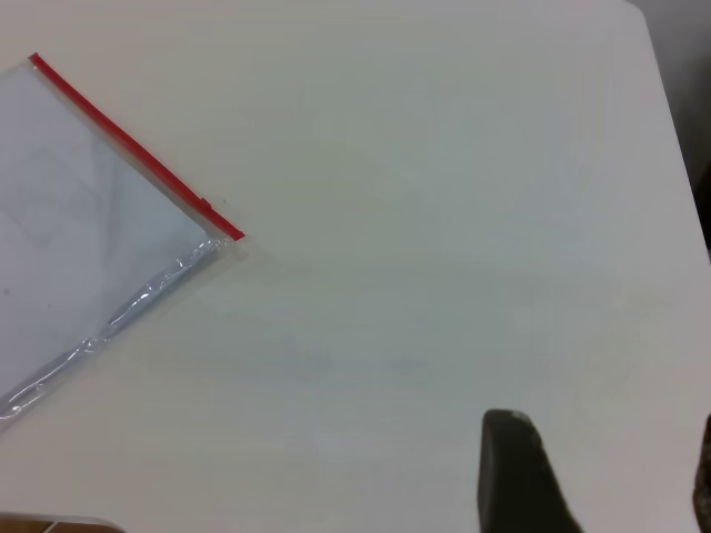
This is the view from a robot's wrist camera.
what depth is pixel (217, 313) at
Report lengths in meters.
0.522 meters

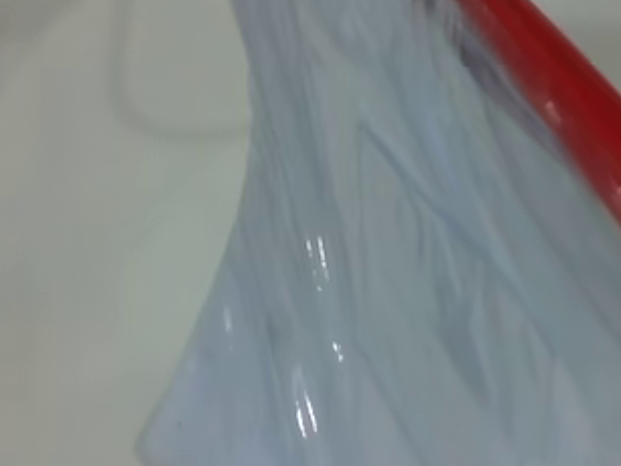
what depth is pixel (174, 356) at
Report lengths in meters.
0.432 meters

